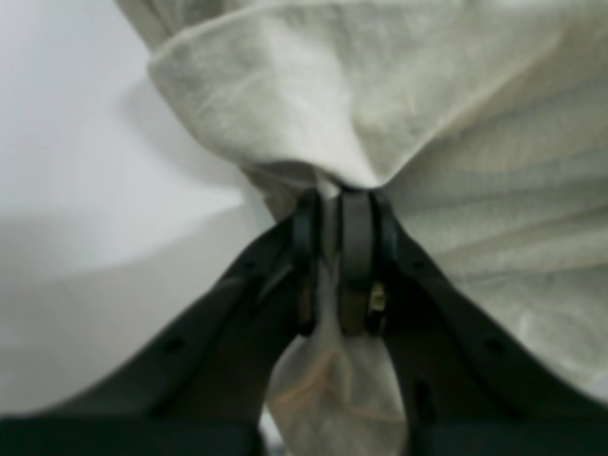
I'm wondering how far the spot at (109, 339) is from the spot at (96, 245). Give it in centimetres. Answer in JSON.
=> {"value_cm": 5.1}
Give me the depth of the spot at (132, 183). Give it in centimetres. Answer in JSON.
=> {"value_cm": 13.1}
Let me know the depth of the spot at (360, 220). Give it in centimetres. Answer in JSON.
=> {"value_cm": 9.4}
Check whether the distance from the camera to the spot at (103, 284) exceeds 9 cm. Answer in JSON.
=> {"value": true}
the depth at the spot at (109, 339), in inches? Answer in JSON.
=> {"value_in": 6.7}
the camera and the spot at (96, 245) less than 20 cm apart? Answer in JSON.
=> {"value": true}
